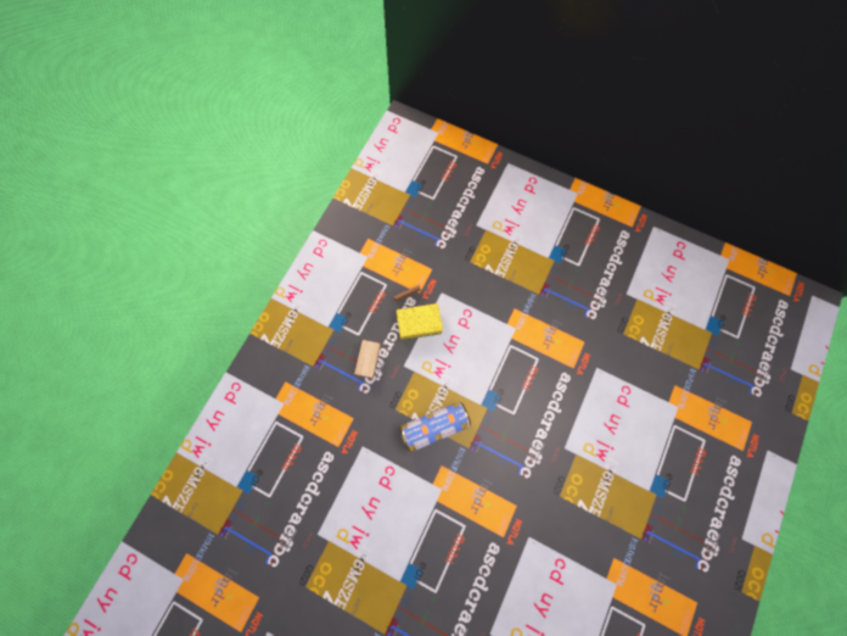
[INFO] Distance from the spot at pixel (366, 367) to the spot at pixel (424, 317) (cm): 15.6
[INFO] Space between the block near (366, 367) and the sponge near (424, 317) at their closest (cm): 4.5
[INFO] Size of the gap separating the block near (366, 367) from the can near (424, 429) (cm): 11.2
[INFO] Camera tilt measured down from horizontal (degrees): 76
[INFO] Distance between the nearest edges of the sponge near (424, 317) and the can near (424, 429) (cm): 14.6
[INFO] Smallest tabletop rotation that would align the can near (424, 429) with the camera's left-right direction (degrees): 23
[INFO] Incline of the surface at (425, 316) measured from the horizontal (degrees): 0
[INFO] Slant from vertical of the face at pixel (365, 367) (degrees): 90
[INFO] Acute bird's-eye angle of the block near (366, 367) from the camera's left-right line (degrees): 79
